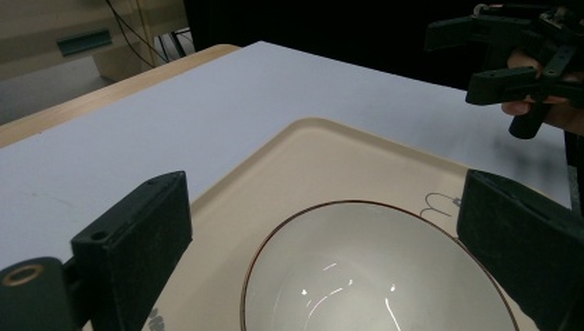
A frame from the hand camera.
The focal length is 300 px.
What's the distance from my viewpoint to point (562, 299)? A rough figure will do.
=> 63 mm
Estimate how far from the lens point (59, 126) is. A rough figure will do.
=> 337 mm
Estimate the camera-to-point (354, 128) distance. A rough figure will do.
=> 328 mm
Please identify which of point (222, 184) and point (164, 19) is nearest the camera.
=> point (222, 184)
